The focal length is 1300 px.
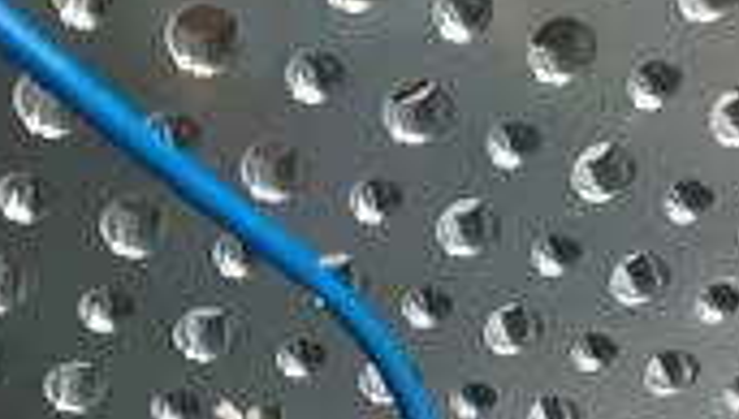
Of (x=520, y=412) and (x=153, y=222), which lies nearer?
(x=153, y=222)

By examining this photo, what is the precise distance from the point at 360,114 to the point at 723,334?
70mm

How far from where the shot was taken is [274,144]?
0.17 m

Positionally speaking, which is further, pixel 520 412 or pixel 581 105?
pixel 520 412

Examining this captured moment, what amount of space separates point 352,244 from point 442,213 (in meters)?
0.01

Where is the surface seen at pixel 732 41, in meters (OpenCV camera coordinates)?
(0.048, -0.022, 0.171)

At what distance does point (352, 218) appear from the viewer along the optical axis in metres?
0.18

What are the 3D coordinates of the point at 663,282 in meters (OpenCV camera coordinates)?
(0.044, 0.011, 0.192)

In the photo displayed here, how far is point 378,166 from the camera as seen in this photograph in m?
0.17

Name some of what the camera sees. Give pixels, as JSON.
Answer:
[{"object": "blue cable", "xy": [62, 92]}]

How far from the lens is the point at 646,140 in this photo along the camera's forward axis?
17.7cm

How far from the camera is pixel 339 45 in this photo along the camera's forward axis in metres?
0.16

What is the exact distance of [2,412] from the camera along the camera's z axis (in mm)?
188

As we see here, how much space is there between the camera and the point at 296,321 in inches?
7.34

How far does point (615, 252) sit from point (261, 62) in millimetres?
59

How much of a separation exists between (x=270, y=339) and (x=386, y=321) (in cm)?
1.7

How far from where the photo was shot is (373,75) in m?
0.17
